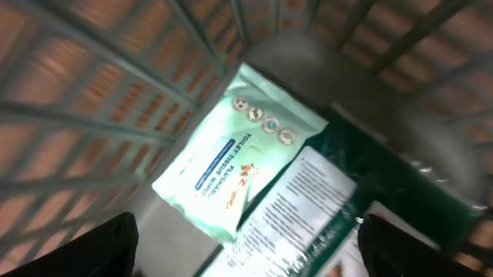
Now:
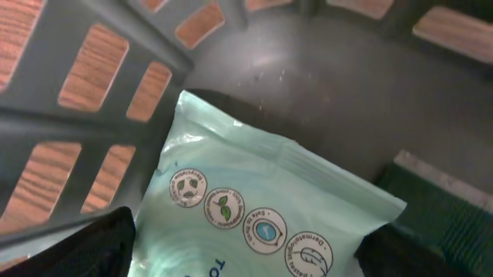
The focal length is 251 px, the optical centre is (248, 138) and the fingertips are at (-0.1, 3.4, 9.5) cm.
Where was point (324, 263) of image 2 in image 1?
[292, 139]
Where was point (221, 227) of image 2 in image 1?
[252, 120]
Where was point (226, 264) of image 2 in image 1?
[252, 135]
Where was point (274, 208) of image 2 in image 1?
[276, 117]
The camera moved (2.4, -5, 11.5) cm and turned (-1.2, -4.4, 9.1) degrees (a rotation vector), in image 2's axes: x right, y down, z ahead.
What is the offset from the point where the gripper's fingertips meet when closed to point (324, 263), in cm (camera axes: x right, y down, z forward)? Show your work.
Same point in image 1: (292, 139)
Lens distortion: small
Without the rotation = (292, 139) rotated by (1.2, 4.4, -9.1) degrees = (311, 125)
Disparity in y = 125 - 263 = -138 px
Pixels from centre = 125 - 138 = -13 px
Depth = (focal length * move down - pixels from centre * move ahead) / disparity = (251 * (-5) - (-13) * 11.5) / (-138) = (-1255 - (-149.5)) / (-138) = -1105.5 / (-138) = 8.0 cm
Right of the camera = (x - centre x) * depth / focal length = (324 - 248) * 8.0 / 251 = 2.4 cm
Down from the camera = (y - centre y) * depth / focal length = (263 - 138) * 8.0 / 251 = 4.0 cm
Offset = (right, down, depth) - fingertips = (2.4, 4.0, 8.0) - (-0.1, 3.4, 9.5) = (2.5, 0.6, -1.5) cm
Would the fingertips close on that exact spot? maybe
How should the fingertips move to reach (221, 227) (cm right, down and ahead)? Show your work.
Same point in image 1: (252, 120)
Lens distortion: small
Without the rotation = (252, 120) rotated by (1.2, 4.4, -9.1) degrees = (268, 113)
Disparity in y = 113 - 227 = -114 px
Pixels from centre = 113 - 138 = -25 px
Depth = (focal length * move down - pixels from centre * move ahead) / disparity = (251 * (-5) - (-25) * 11.5) / (-114) = (-1255 - (-287.5)) / (-114) = -967.5 / (-114) = 8.5 cm
Right of the camera = (x - centre x) * depth / focal length = (221 - 248) * 8.5 / 251 = -0.9 cm
Down from the camera = (y - centre y) * depth / focal length = (227 - 138) * 8.5 / 251 = 3.0 cm
Offset = (right, down, depth) - fingertips = (-0.9, 3.0, 8.5) - (-0.1, 3.4, 9.5) = (-0.8, -0.4, -1.0) cm
Would the fingertips close on that exact spot? yes
